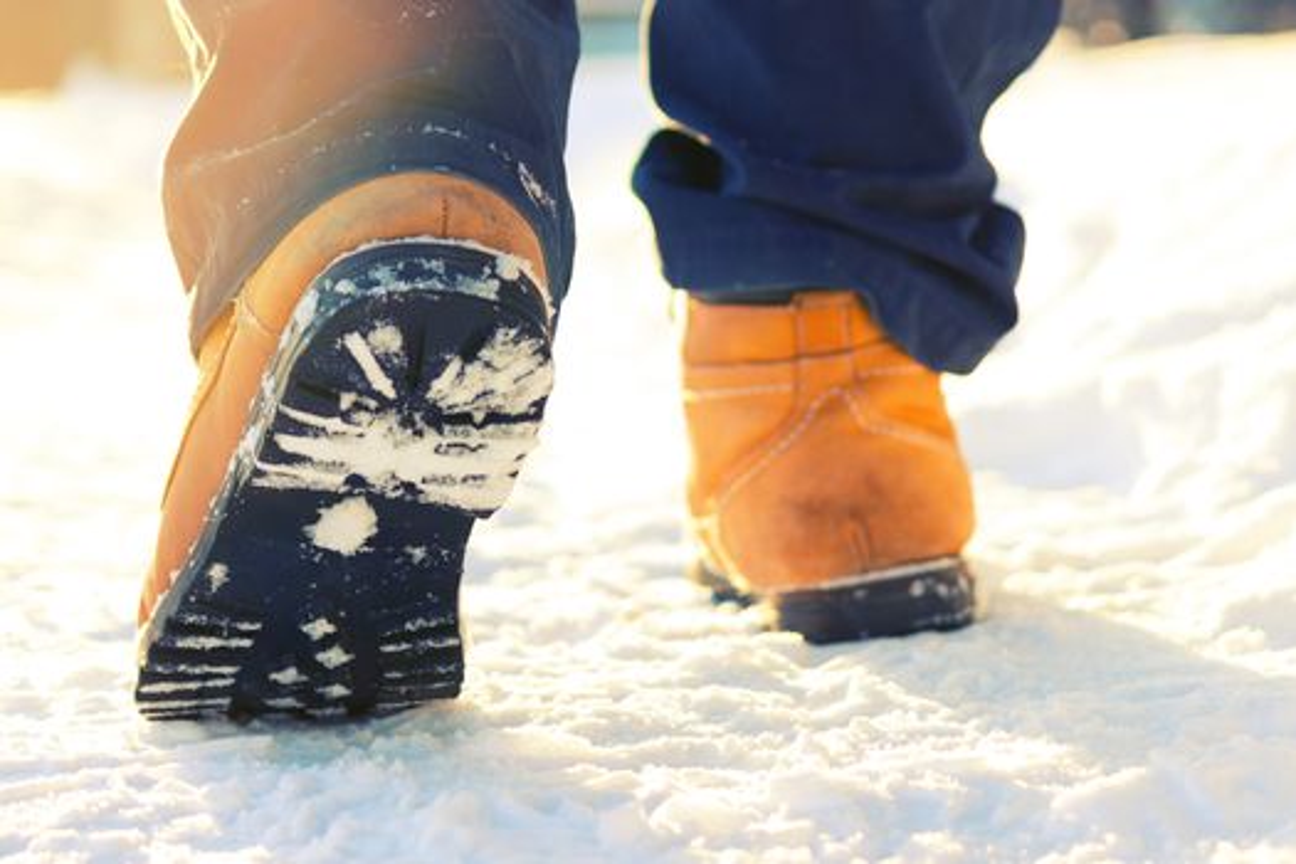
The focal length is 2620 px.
Quick one: depth of the point at [517, 119]? Roughly is fine. -> 918 millimeters, roughly.
quick q: the orange leather boot at [349, 455] under 1900 millimeters from the cam? Write 1 for yes and 0 for no. -> 1
How far back from the lens is the point at [201, 606]? Roughly is fine. -> The depth is 903 millimeters.
How far is the point at [926, 332] from where the picture was taken? Roughly is fine. -> Close to 1150 millimeters.
The orange leather boot at [349, 455] from the point at [517, 119], distance? Roughly is fine. -> The distance is about 138 millimeters.
How far back from the lens is the point at [517, 77]? Roughly is fine. -> The camera is 926 millimeters from the point at [517, 77].
